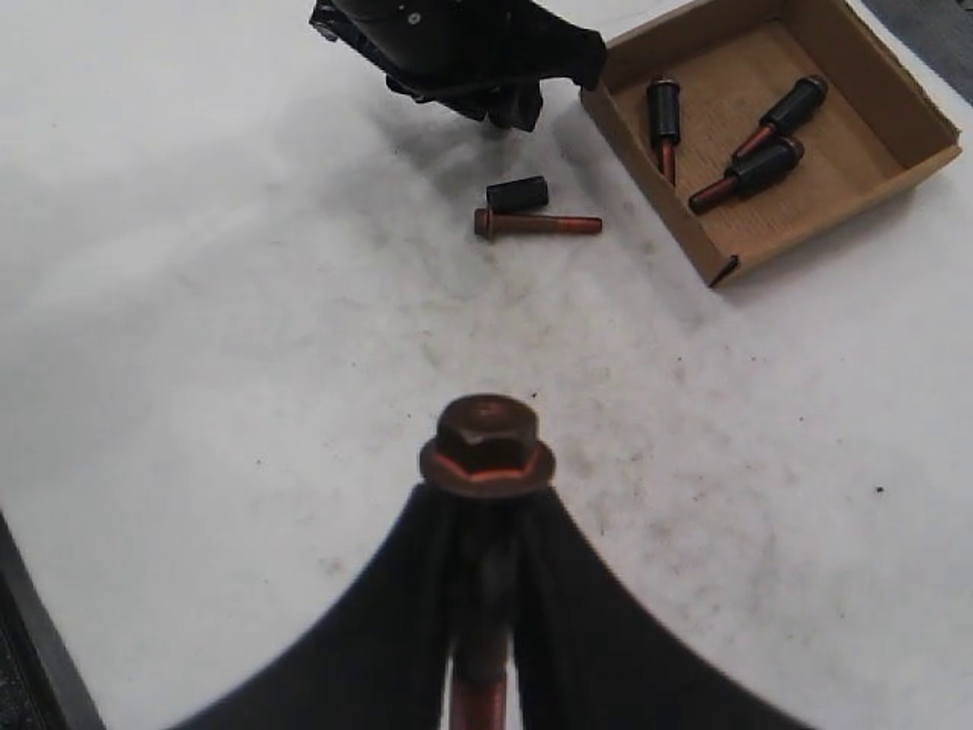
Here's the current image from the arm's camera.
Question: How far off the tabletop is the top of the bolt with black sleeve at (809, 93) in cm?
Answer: 2.0 centimeters.

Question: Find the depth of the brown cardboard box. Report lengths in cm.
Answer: 45.2 centimeters.

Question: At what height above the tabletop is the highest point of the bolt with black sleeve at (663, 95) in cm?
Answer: 2.0 centimeters.

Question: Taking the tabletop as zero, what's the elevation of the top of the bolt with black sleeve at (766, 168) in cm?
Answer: 1.9 centimeters.

